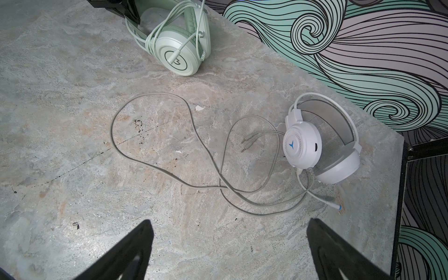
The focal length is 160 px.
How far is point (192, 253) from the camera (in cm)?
29.2
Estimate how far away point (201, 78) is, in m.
0.422
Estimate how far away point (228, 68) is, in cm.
45.1
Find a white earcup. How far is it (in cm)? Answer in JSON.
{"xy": [185, 64], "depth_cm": 36.0}
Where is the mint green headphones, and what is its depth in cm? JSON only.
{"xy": [179, 47], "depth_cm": 32.7}
